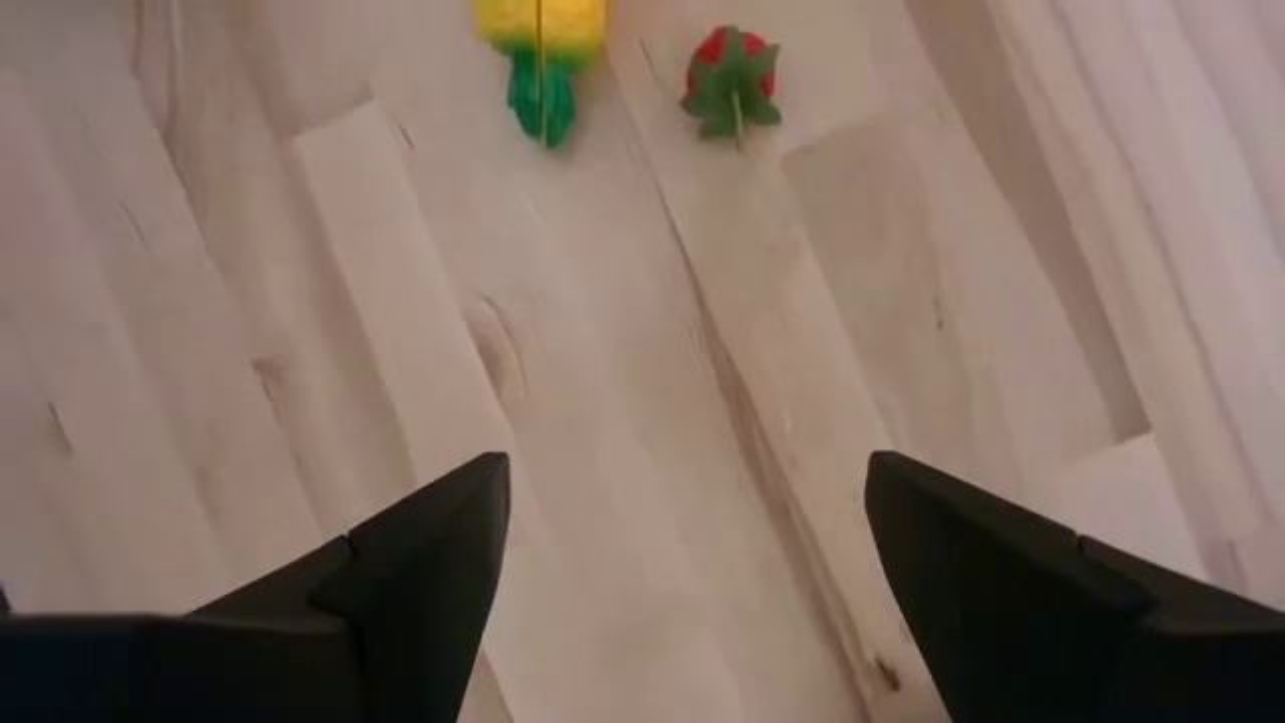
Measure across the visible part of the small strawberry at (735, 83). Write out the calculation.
Physical size ≈ 3.1 cm
Opposite edges: (685, 83), (774, 83)
Size in pixels = 774 − 685 = 89 px
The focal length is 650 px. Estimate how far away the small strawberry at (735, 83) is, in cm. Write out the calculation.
Distance = focal length × physical size / size in pixels = 650 × 3.1 / 89 = 22.6 cm
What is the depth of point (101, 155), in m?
0.272
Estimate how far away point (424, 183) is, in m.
0.263
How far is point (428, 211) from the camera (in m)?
0.263
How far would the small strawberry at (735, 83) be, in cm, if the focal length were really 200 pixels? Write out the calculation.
Distance = focal length × physical size / size in pixels = 200 × 3.1 / 89 = 7.0 cm
